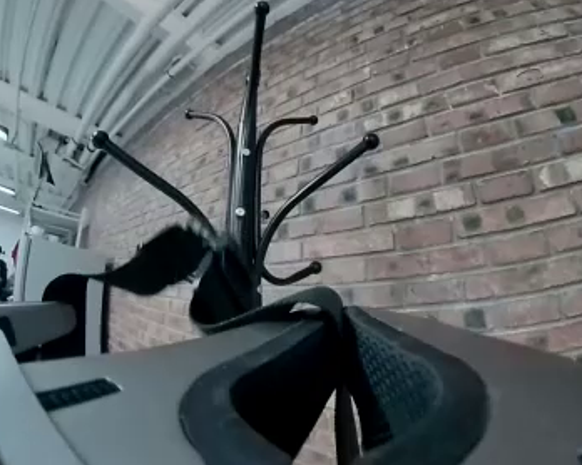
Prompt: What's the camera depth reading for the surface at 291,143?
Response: 0.73 m

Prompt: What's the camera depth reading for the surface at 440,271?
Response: 0.43 m

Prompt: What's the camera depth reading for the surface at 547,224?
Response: 0.31 m

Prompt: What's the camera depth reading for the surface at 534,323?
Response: 0.31 m

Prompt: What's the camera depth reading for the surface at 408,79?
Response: 0.51 m

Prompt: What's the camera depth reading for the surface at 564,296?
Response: 0.28 m

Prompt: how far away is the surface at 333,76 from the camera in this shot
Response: 0.67 m

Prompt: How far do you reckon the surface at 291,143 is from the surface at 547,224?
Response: 0.67 m

